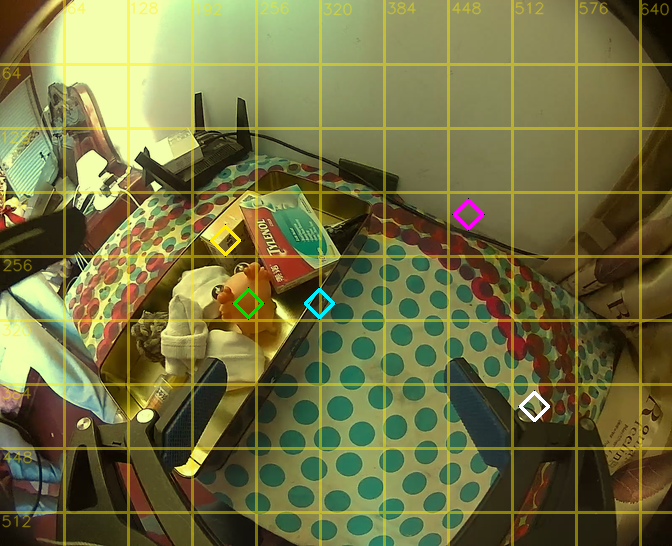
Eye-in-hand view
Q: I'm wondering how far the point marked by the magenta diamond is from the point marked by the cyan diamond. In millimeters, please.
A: 259mm
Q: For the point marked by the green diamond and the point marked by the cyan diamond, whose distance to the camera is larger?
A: the point marked by the cyan diamond
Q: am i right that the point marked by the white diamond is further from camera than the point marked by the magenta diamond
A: nope
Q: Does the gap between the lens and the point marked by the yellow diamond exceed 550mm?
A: nope
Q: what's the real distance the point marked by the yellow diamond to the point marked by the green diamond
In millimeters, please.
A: 92mm
